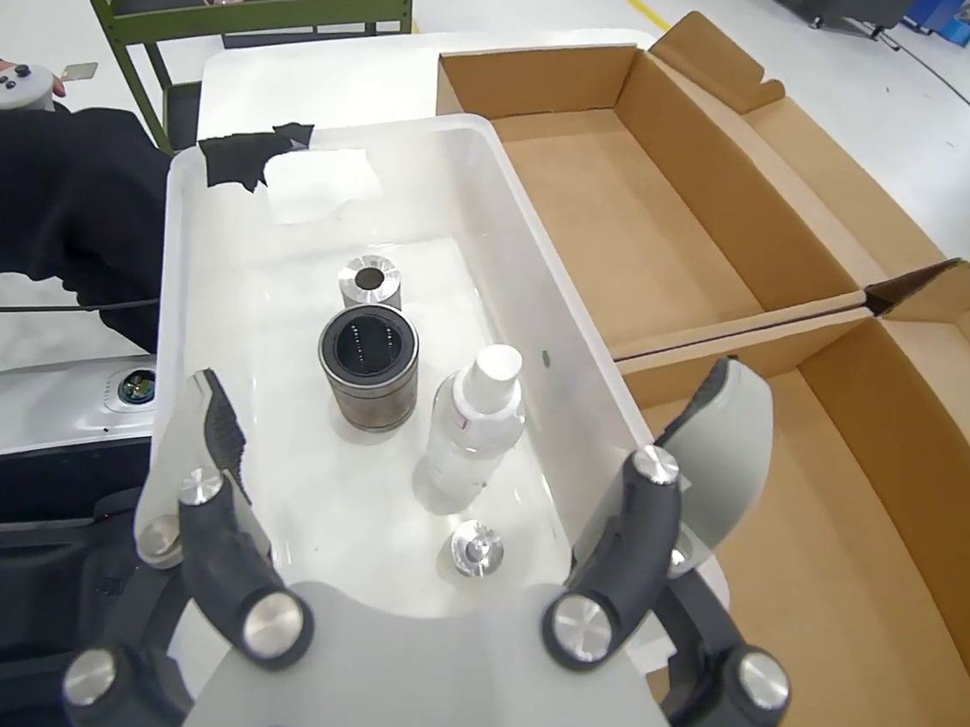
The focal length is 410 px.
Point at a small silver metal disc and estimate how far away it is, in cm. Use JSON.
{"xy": [478, 551], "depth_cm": 23.0}
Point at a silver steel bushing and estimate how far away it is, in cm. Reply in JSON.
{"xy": [372, 281], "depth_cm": 25.9}
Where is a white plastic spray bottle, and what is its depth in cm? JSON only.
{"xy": [478, 422], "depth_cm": 15.3}
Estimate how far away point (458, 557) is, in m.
0.228
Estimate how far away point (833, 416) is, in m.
0.276
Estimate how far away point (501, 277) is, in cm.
27.4
